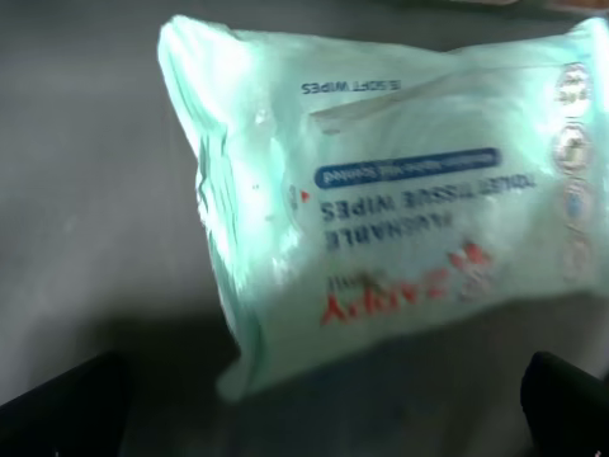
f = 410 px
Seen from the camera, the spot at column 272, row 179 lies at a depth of 3.4 inches.
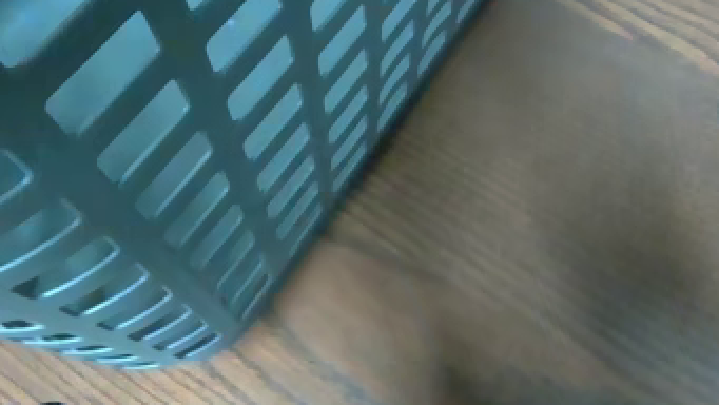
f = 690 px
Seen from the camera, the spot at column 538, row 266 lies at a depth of 12.8 inches.
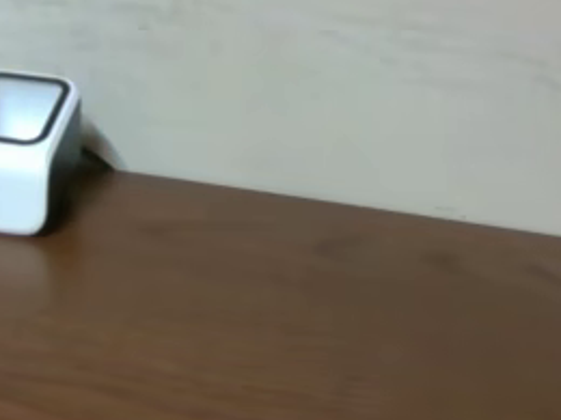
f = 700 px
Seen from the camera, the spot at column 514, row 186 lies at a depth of 23.1 inches.
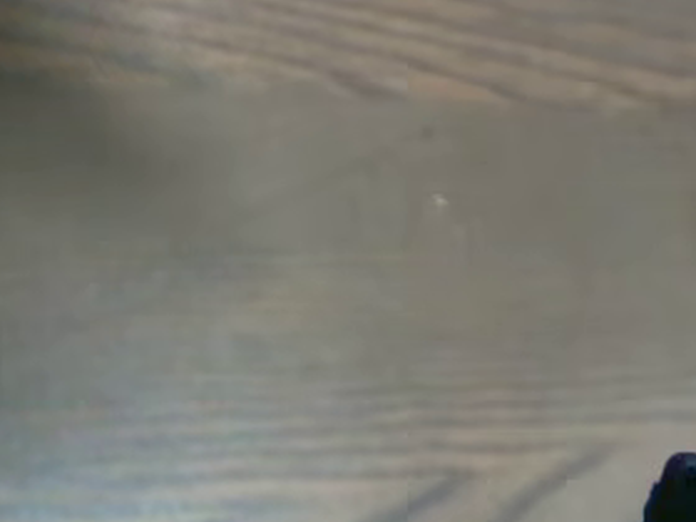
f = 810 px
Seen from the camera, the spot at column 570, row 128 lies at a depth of 17.6 inches.
